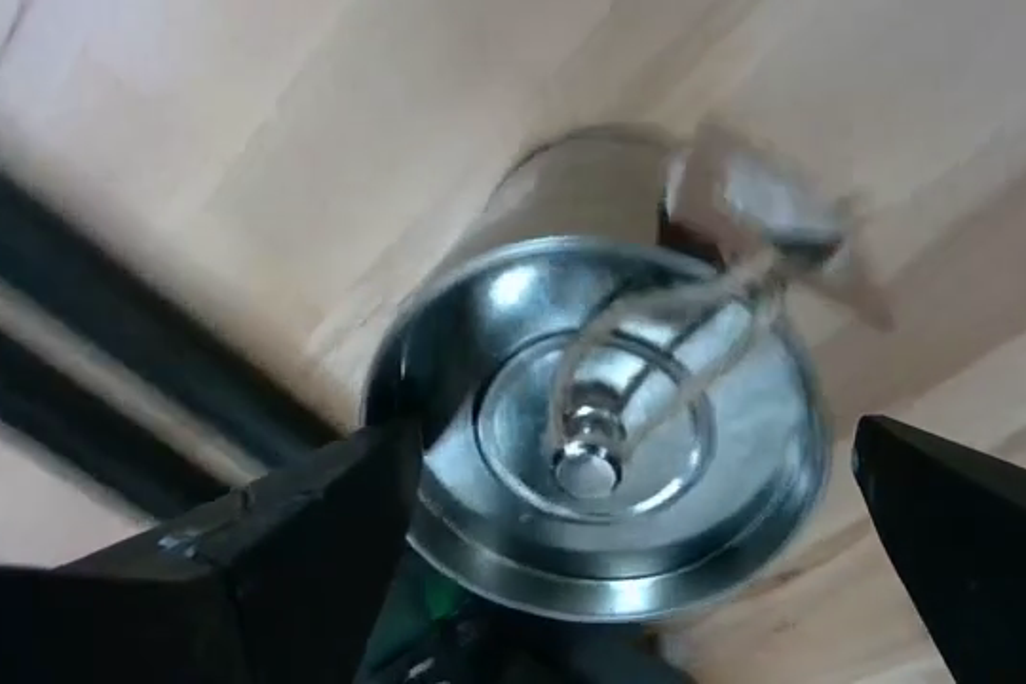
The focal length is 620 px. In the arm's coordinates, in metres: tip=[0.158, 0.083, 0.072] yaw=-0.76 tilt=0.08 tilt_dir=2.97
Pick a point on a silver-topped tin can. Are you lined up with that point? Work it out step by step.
Silver-topped tin can: pixel (599, 456)
Where the gripper would land: (641, 455)
Gap right in the picture ≈ -0.007 m
Gap up in the picture ≈ 0.006 m
Picture right, in the arm's axes = (cos(yaw), sin(yaw)) = (cos(-0.76), sin(-0.76)) = (0.725, -0.689)
Picture up, in the arm's axes = (-sin(yaw), cos(yaw)) = (0.689, 0.725)
Move = gap right × picture right + gap up × picture up = -0.007 × (0.725, -0.689) + 0.006 × (0.689, 0.725) = (-0.001, 0.009) m
Target = tip + move = (0.158, 0.083) + (-0.001, 0.009) = (0.157, 0.092) m
Length of the move = √((-0.001)² + 0.009²) = 0.009 m
Lined up (within 0.02 m)? 0.009 < 0.02, so yes
